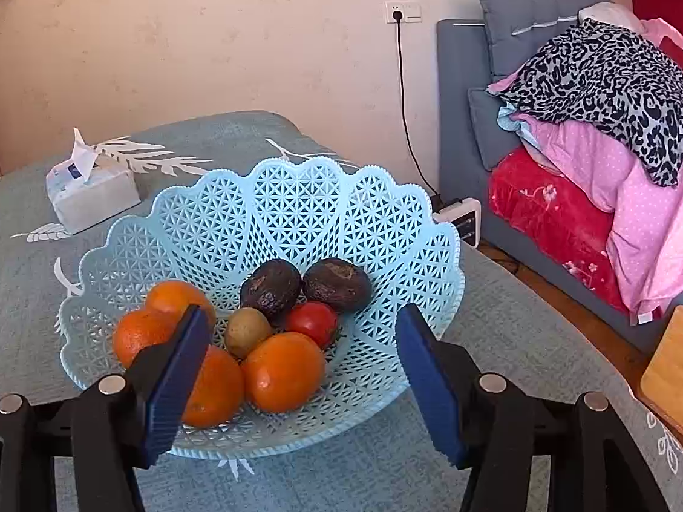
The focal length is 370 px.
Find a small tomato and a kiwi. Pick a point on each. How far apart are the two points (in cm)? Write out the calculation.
Small tomato: pixel (312, 322), depth ≈ 18.3 cm
Kiwi: pixel (248, 332), depth ≈ 17.7 cm
Gap across the image ≈ 3.2 cm
Depth gap = 18.3 - 17.7 = 0.6 cm
Straight-line distance = √(gap across the image² + depth gap²) = √(3.2² + 0.6²) = 3.3 cm
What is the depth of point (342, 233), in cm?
25.1
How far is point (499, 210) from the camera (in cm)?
126.7
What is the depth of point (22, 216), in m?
0.394
